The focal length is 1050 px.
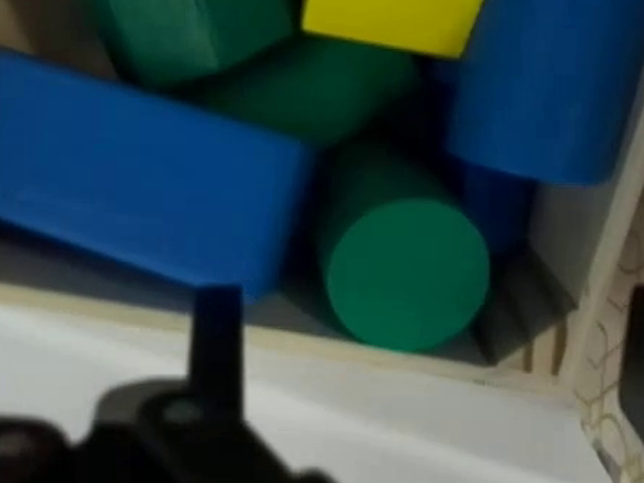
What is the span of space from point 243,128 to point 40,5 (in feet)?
0.22

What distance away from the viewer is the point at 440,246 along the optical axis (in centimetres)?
19.0

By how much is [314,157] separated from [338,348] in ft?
0.12

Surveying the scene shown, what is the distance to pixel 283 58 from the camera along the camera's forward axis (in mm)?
194

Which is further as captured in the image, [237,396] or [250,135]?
[250,135]

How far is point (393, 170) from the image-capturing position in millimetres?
196

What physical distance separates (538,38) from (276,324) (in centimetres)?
6.9

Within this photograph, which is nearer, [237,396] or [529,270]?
[237,396]

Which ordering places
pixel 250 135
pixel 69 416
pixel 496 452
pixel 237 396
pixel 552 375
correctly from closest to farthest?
1. pixel 237 396
2. pixel 250 135
3. pixel 552 375
4. pixel 69 416
5. pixel 496 452

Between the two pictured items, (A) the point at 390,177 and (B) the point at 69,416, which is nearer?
(A) the point at 390,177

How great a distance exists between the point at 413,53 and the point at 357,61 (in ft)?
0.04

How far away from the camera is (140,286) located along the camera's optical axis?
7.51 inches

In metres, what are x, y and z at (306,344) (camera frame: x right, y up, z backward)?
(-0.003, -0.019, -0.199)

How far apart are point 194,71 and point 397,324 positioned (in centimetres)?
5.9

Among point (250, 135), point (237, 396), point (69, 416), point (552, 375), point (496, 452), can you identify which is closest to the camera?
point (237, 396)

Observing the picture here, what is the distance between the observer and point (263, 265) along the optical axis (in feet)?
0.61

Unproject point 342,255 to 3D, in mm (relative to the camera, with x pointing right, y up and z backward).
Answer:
(3, -2, -188)

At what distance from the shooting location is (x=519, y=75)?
18.9 cm

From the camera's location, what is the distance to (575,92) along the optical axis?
7.46 inches

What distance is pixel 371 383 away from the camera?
0.841 ft

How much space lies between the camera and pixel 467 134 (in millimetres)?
195

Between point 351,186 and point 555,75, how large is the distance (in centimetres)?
4.1

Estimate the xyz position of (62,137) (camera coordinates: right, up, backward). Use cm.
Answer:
(-4.5, 1.8, -17.8)
